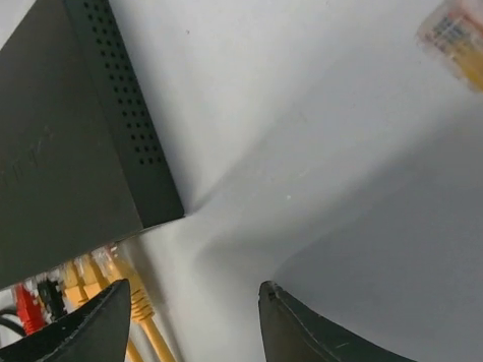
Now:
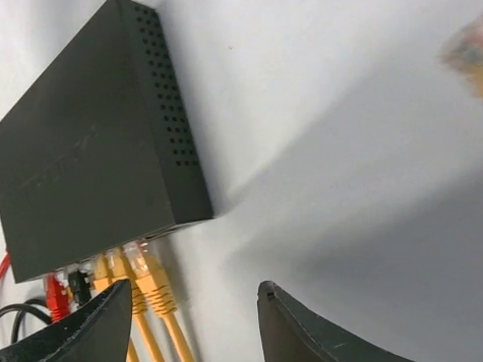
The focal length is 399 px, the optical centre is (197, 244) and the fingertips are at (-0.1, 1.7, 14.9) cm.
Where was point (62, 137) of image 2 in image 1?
[15, 139]
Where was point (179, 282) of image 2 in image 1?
[154, 285]
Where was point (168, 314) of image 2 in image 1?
[145, 320]
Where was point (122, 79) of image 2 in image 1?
[73, 73]
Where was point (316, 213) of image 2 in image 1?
[292, 206]
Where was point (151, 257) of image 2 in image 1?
[123, 262]
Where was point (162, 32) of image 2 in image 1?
[113, 17]
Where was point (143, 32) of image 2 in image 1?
[92, 18]
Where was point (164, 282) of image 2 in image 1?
[138, 286]
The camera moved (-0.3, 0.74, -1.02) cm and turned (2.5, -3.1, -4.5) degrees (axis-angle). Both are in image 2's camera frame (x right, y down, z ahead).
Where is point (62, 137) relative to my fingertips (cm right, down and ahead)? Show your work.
Same point in image 1: (15, 139)
Lens distortion: small, but the parallax is too slight for a reliable depth
Depth: about 20.7 cm
Right of the camera = (x - centre x) * depth / focal length = (62 - 197) * 20.7 / 399 = -7.0 cm
Down from the camera = (y - centre y) * depth / focal length = (137 - 244) * 20.7 / 399 = -5.6 cm
Offset = (right, down, depth) - fingertips = (-7.0, -5.6, 20.7) - (-0.1, 1.7, 14.9) = (-6.9, -7.3, 5.8) cm
Between the fingers? no
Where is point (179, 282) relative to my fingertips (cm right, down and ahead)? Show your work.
Same point in image 1: (154, 285)
Lens distortion: small
Corrected for the turn = (154, 285) rotated by (-2.5, 3.1, 4.5) degrees = (172, 300)
Parallax in y = 300 - 282 = 18 px
Pixels from centre = 300 - 244 = 56 px
Depth = (focal length * move down - pixels from centre * move ahead) / parallax = (399 * 0.74 - 56 * (-1.02)) / 18 = (295.26 - (-57.12)) / 18 = 352.38 / 18 = 19.6 cm
Right of the camera = (x - centre x) * depth / focal length = (179 - 197) * 19.6 / 399 = -0.9 cm
Down from the camera = (y - centre y) * depth / focal length = (282 - 244) * 19.6 / 399 = 1.9 cm
Offset = (right, down, depth) - fingertips = (-0.9, 1.9, 19.6) - (-0.1, 1.7, 14.9) = (-0.8, 0.2, 4.7) cm
Between the fingers? no
